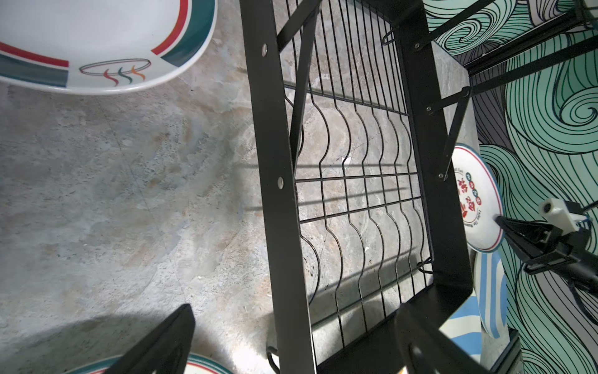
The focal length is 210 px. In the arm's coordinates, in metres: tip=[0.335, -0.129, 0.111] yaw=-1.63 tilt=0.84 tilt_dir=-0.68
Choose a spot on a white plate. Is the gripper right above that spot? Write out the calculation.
White plate: at (198, 361)
Spot straight below the gripper: (230, 274)
Offset right in the picture ≈ -0.024 m
Offset up in the picture ≈ -0.051 m
Picture right, in the arm's axes = (cos(yaw), sin(yaw)) = (cos(-1.63), sin(-1.63)) = (-0.059, -0.998)
Picture up, in the arm's axes = (-sin(yaw), cos(yaw)) = (0.998, -0.059)
Move = offset right · picture right + offset up · picture up = -0.024 · (-0.059, -0.998) + (-0.051) · (0.998, -0.059) = (-0.049, 0.027) m
New position = tip + move = (0.335, -0.129) + (-0.049, 0.027) = (0.286, -0.102) m
Length of the move = √((-0.049)² + 0.027²) = 0.056 m
Lined up (within 0.02 m)? 0.056 ≥ 0.02, so no
